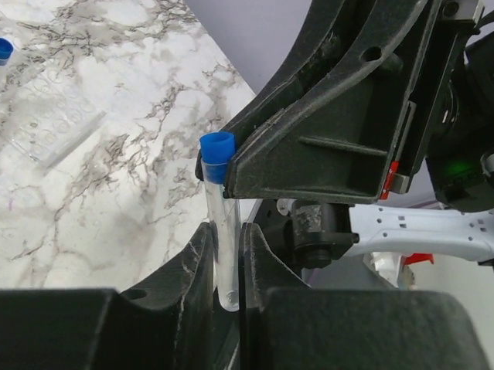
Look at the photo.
Operator: wondering how long the blue cap at <218, 142> is
Robot: Maybe 0.7 inches.
Operator: The blue cap at <218, 142> width?
Robot: My estimate is 0.4 inches.
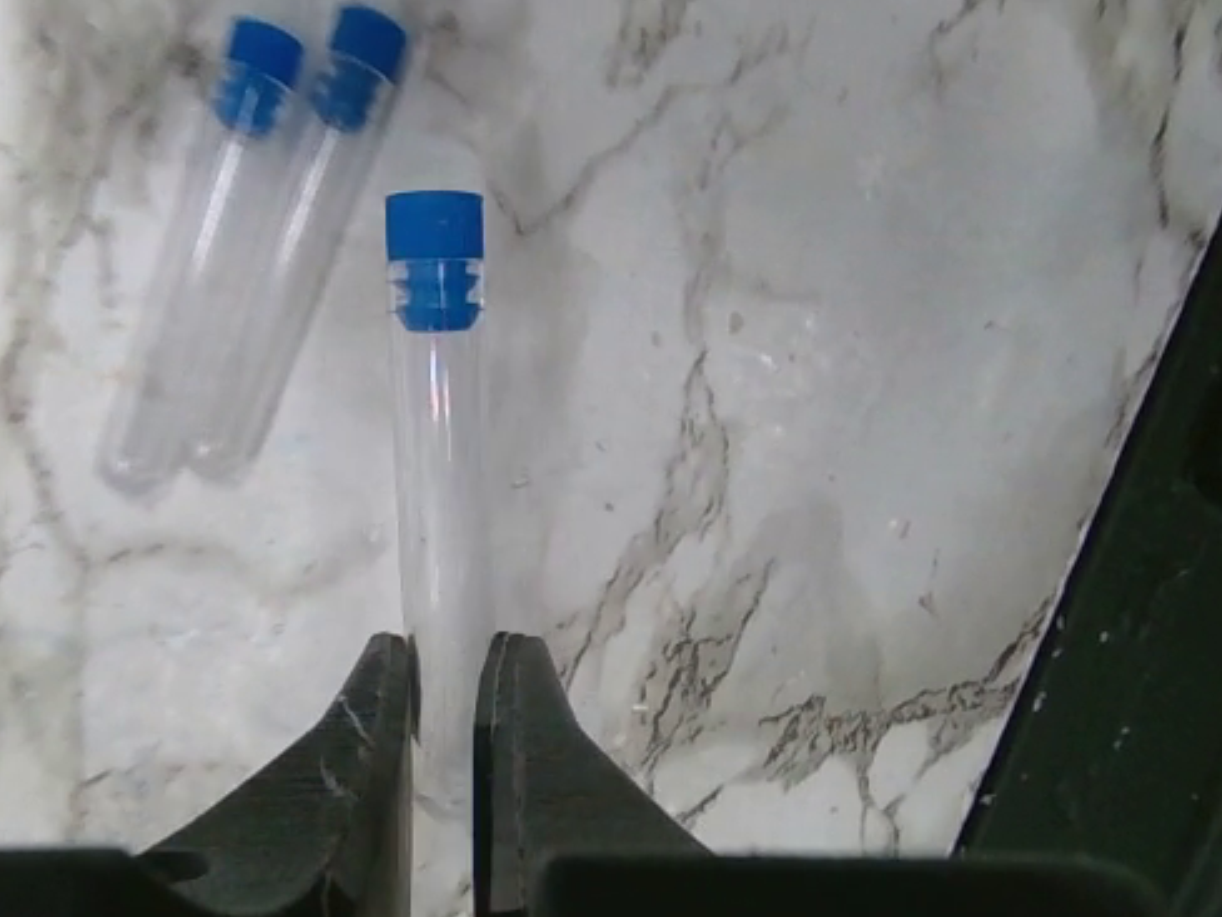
Operator: wondering how long the blue-capped tube at <191, 362> is
Robot: Maybe 3.3 inches.
Operator: The blue-capped tube at <191, 362> width?
Robot: My estimate is 0.7 inches.
